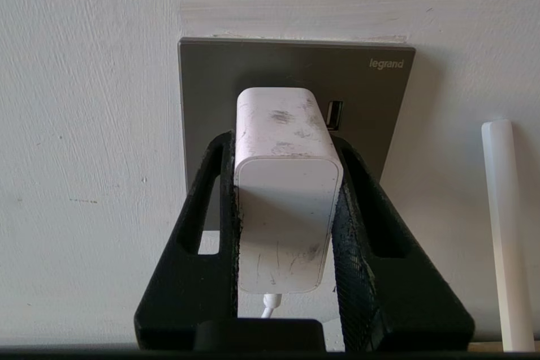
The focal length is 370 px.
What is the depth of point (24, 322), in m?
0.223
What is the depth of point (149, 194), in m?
0.173
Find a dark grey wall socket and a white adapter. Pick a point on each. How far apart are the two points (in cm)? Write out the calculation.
Dark grey wall socket: at (353, 73), depth ≈ 13.7 cm
White adapter: at (287, 168), depth ≈ 9.8 cm
Difference in the image plane ≈ 4.5 cm
Depth difference = 13.7 − 9.8 = 3.9 cm
Straight-line distance = √(difference in the image plane² + depth difference²) = √(4.5² + 3.9²) = 6.0 cm
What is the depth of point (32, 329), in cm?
22.7
